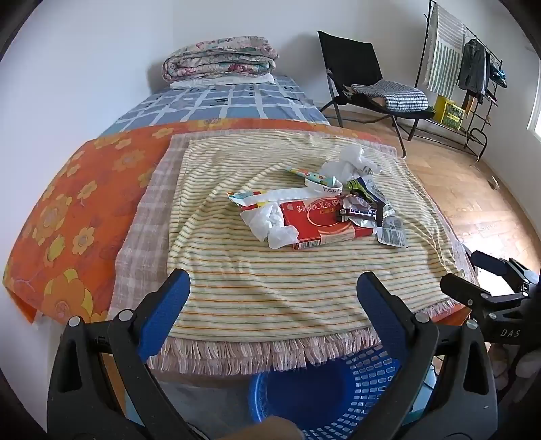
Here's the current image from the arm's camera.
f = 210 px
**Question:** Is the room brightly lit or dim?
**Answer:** The room is brightly lit.

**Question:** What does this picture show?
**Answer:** A robot gripper's view of a bedroom, with crumpled wrappers and bits of litter on a striped, fringed cloth spread over an orange floral cover, and a bed, a chair and a clothes rack behind.

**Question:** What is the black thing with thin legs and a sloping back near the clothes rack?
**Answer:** A folding chair

**Question:** Need depth of the folded floral quilt at (220, 61) from the camera.
**Answer:** around 1.00 m

